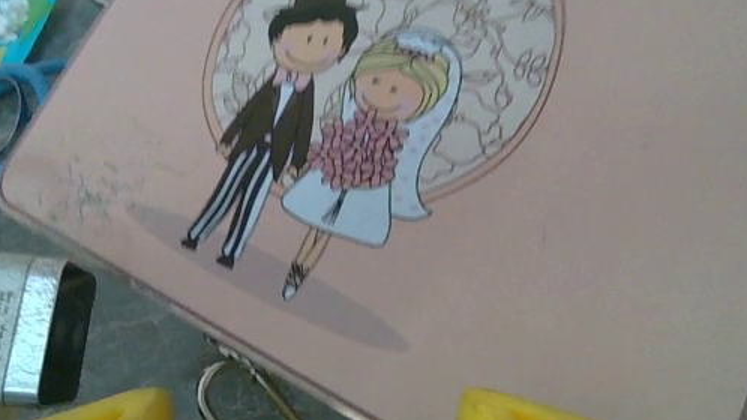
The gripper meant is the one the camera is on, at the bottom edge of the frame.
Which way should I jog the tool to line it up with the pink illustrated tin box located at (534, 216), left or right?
right
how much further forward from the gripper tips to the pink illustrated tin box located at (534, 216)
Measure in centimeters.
about 6.3 centimeters
